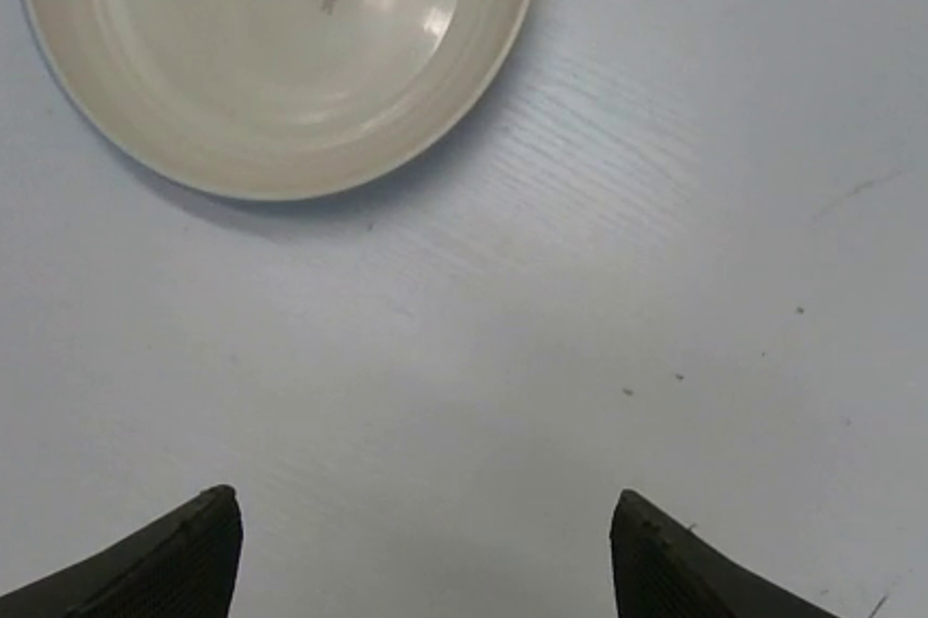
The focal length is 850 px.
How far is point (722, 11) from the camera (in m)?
0.34
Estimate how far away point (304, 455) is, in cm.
36.1
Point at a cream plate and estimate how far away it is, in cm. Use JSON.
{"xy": [265, 39], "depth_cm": 34.3}
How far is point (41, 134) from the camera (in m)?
0.35
